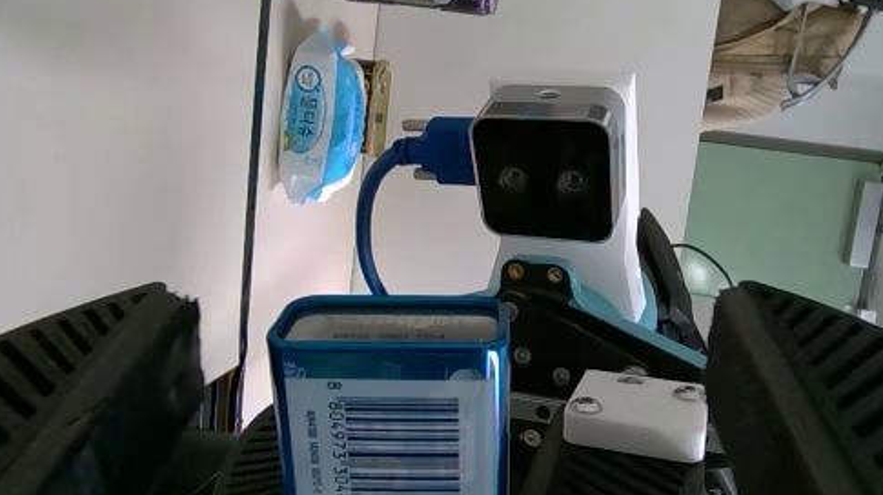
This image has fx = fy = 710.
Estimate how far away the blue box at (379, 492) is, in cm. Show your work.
True size ≈ 3.7 cm
Opposite edges: (286, 492), (505, 492)
Apparent size = 505 - 286 = 219 px
Depth = focal length · true size / apparent size = 710 · 3.7 / 219 = 12.0 cm
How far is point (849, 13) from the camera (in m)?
1.09
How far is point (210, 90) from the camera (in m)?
0.48
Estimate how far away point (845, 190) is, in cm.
260.6
